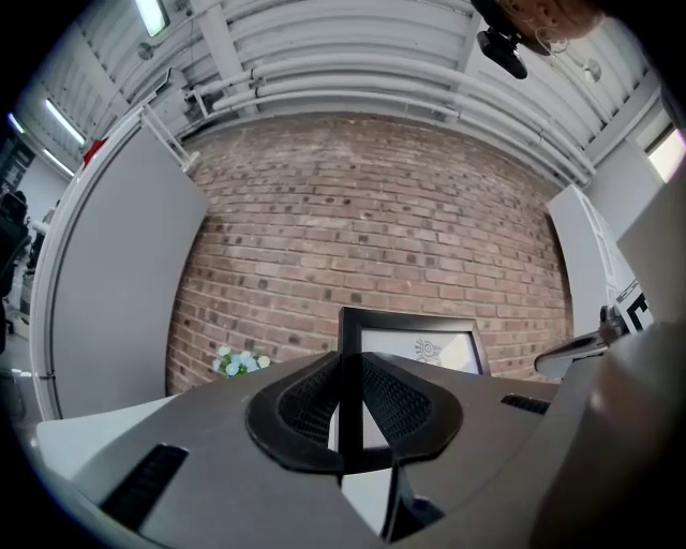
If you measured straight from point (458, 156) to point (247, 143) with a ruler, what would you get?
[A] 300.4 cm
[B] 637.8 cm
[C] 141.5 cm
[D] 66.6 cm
C
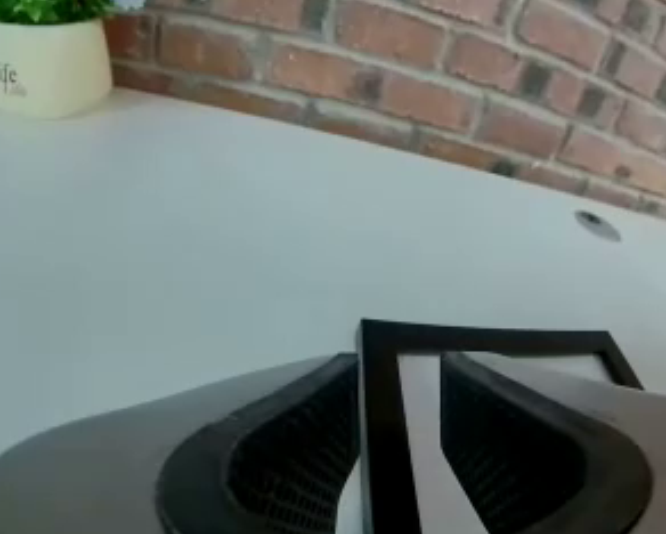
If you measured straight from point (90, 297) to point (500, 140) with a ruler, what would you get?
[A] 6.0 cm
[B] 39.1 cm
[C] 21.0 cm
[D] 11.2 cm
B
